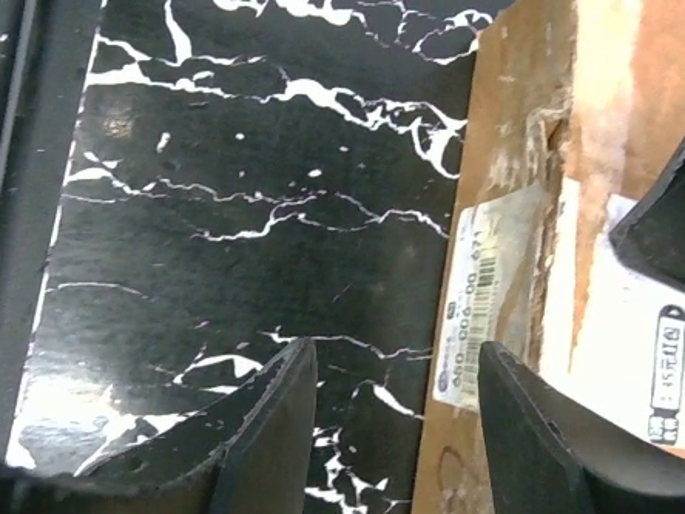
Is the surface at (255, 264) more than 100 mm from where the picture was taken?
yes
What is the depth value of the surface at (188, 111)? In mm, please.
221 mm.
Let me know the depth of the surface at (43, 31). In mm, please.
Estimated at 211 mm.
